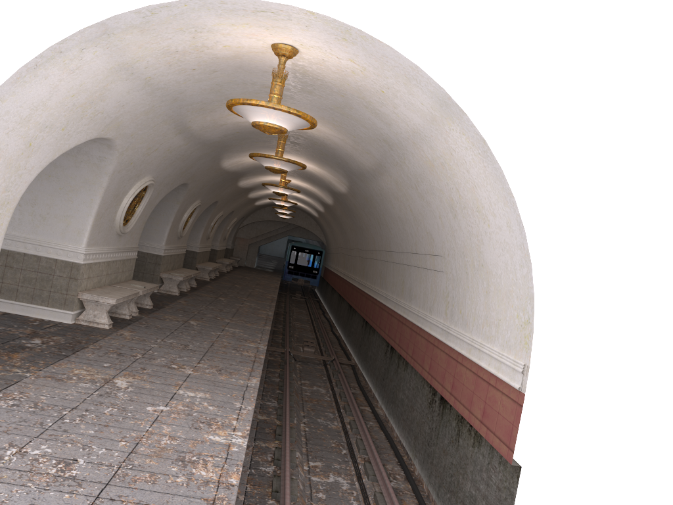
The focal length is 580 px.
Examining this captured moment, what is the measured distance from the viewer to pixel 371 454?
8663 millimetres

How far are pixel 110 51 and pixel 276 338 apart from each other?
1296cm

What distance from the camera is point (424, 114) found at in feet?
20.4

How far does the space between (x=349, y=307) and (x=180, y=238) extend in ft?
21.2

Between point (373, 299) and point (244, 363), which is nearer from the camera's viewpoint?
point (244, 363)

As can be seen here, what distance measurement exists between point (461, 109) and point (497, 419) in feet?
10.2

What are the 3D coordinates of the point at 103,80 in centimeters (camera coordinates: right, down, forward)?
(-250, -184, 625)

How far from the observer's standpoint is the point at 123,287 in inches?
435

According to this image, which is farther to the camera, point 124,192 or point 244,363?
point 124,192

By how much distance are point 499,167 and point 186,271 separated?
13404mm

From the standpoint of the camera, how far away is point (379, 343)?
1360 centimetres

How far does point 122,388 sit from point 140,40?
12.1 feet

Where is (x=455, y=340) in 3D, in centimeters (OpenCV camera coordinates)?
(158, 117, 774)

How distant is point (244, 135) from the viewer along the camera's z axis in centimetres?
1160

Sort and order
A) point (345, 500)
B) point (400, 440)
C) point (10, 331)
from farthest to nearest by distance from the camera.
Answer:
point (400, 440), point (10, 331), point (345, 500)

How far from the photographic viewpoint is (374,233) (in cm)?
1459

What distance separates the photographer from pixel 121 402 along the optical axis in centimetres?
597

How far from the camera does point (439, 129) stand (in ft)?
20.4

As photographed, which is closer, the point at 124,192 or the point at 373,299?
the point at 124,192

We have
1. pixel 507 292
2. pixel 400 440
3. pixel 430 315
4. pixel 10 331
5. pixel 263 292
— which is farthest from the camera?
pixel 263 292

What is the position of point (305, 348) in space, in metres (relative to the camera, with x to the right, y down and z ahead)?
(-0.89, 2.75, 16.66)

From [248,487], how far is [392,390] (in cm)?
493

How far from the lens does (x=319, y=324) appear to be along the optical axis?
2241 centimetres
